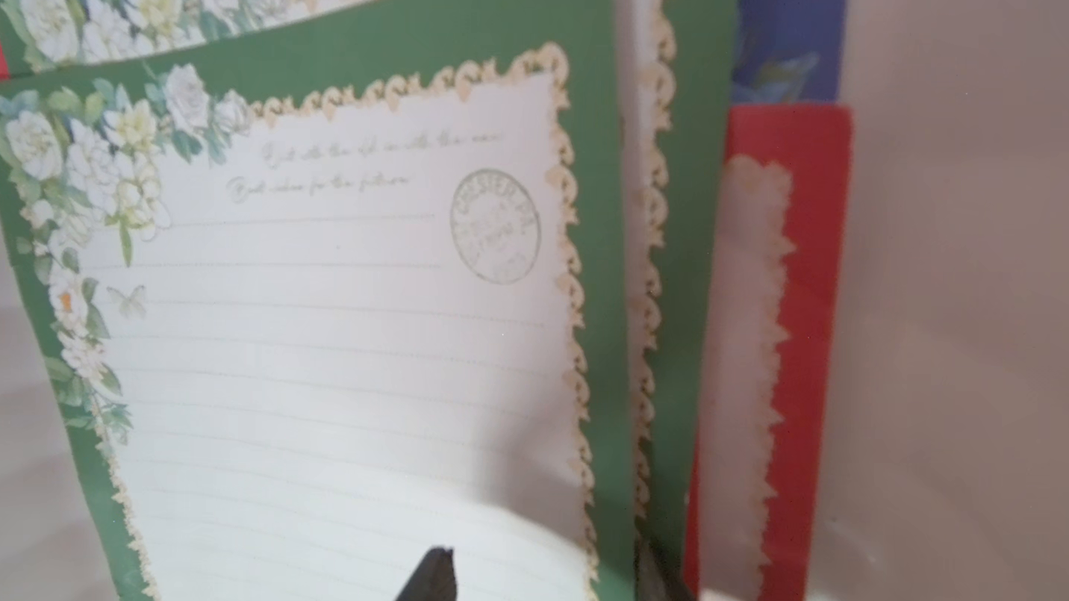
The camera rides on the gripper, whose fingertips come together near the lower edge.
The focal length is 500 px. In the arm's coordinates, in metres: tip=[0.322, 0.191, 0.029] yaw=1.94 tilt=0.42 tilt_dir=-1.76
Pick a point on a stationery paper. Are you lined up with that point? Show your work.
Stationery paper: pixel (311, 216)
Where the gripper would land: (572, 530)
Offset right in the image ≈ -0.054 m
Offset up in the image ≈ 0.060 m
Image right, in the arm's axes = (cos(yaw), sin(yaw)) = (cos(1.94), sin(1.94)) = (-0.361, 0.933)
Image up, in the arm's axes = (-sin(yaw), cos(yaw)) = (-0.933, -0.361)
Move = offset right × image right + offset up × image up = -0.054 × (-0.361, 0.933) + 0.060 × (-0.933, -0.361) = (-0.036, -0.072) m
Target = tip + move = (0.322, 0.191) + (-0.036, -0.072) = (0.286, 0.119) m
Length of the move = √((-0.036)² + (-0.072)²) = 0.080 m
Lined up (within 0.02 m)? 0.080 ≥ 0.02, so no
